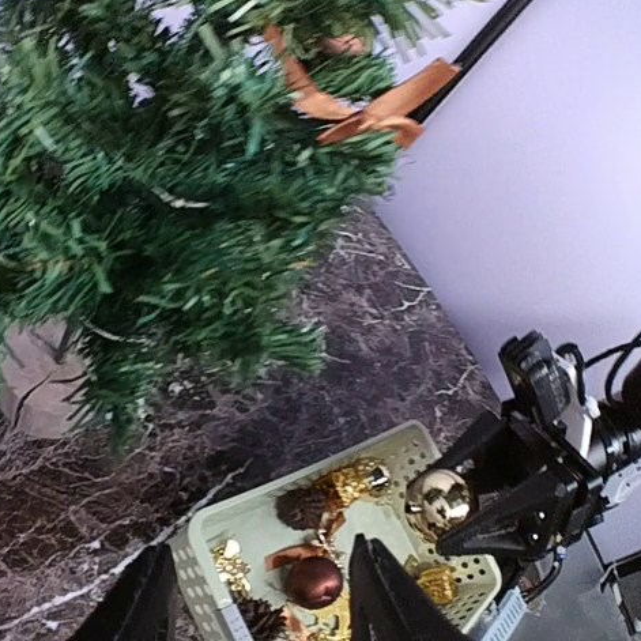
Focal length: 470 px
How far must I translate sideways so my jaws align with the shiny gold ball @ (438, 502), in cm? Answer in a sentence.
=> The sideways correction needed to align the end effector with the shiny gold ball @ (438, 502) is 10.7 cm right.
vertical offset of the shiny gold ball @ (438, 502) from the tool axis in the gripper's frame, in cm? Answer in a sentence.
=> The TCP, moving up or down in the end effector's frame to center on the shiny gold ball @ (438, 502), needs to go 11.3 cm down.
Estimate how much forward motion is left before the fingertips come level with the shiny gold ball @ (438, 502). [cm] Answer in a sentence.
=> The forward offset of the shiny gold ball @ (438, 502) from the gripper's fingertips along the gripper's axis is 11.8 cm.
